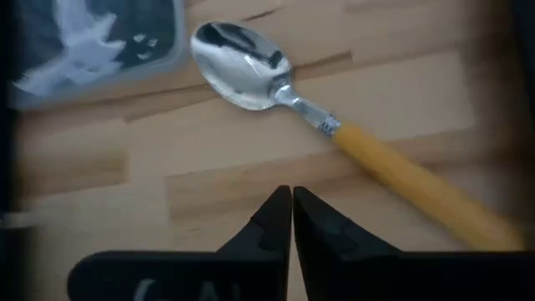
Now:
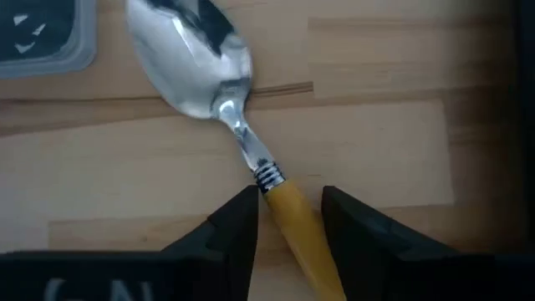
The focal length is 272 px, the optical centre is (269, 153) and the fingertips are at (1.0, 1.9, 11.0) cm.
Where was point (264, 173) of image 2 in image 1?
[324, 125]
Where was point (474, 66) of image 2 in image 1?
[483, 16]
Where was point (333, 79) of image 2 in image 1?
[366, 46]
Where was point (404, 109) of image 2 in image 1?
[427, 61]
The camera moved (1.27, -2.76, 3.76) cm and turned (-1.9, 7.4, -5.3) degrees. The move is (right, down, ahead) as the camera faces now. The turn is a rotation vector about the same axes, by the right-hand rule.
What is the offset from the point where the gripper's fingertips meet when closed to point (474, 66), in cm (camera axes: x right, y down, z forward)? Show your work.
In image 1: (483, 16)
Lens distortion: small
Without the rotation = (483, 16) rotated by (1.9, -7.4, 5.3) degrees = (445, 35)
Disparity in y = 35 - 66 = -31 px
Pixels from centre = 35 - 153 = -118 px
Depth = (focal length × move down - pixels from centre × move ahead) / disparity = (272 × (-2.76) - (-118) × 3.76) / (-31) = (-750.72 - (-443.68)) / (-31) = -307.04 / (-31) = 9.9 cm
Right of the camera = (x - centre x) × depth / focal length = (474 - 269) × 9.9 / 272 = 7.5 cm
Down from the camera = (y - centre y) × depth / focal length = (66 - 153) × 9.9 / 272 = -3.2 cm
From the fingertips = (right, down, depth) - fingertips = (7.5, -3.2, 9.9) - (1.0, 1.9, 11.0) = (6.5, -5.1, -1.1) cm
Between the fingers? no
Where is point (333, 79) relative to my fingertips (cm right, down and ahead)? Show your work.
In image 1: (366, 46)
Lens distortion: small
Without the rotation = (366, 46) rotated by (1.9, -7.4, 5.3) degrees = (338, 47)
Disparity in y = 47 - 79 = -32 px
Pixels from centre = 47 - 153 = -106 px
Depth = (focal length × move down - pixels from centre × move ahead) / disparity = (272 × (-2.76) - (-106) × 3.76) / (-32) = (-750.72 - (-398.56)) / (-32) = -352.16 / (-32) = 11.0 cm
Right of the camera = (x - centre x) × depth / focal length = (333 - 269) × 11.0 / 272 = 2.6 cm
Down from the camera = (y - centre y) × depth / focal length = (79 - 153) × 11.0 / 272 = -3.0 cm
From the fingertips = (right, down, depth) - fingertips = (2.6, -3.0, 11.0) - (1.0, 1.9, 11.0) = (1.6, -4.9, 0.0) cm
Between the fingers? no
